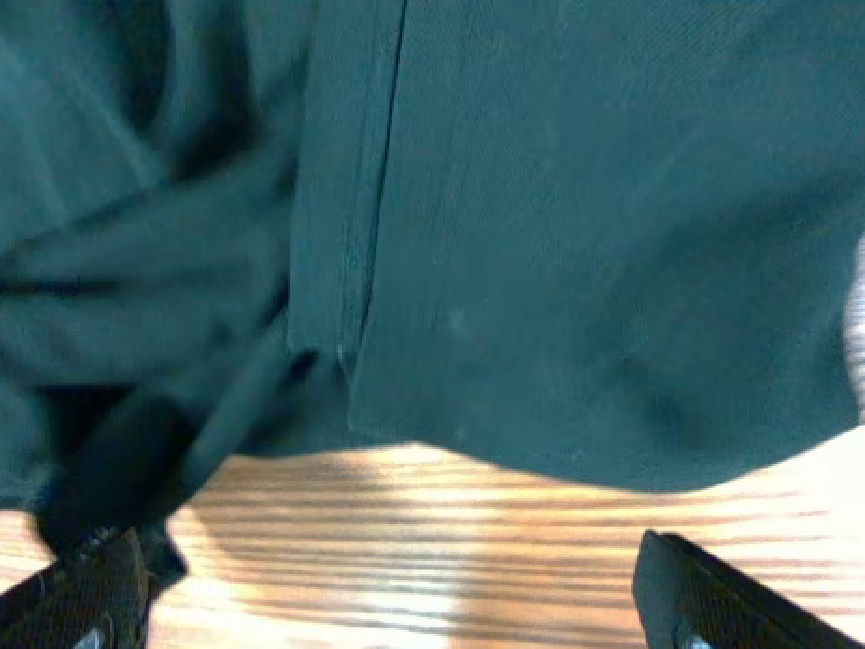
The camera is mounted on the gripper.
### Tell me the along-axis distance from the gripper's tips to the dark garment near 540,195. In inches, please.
About 3 inches.

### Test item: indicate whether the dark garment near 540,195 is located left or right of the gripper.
Right.

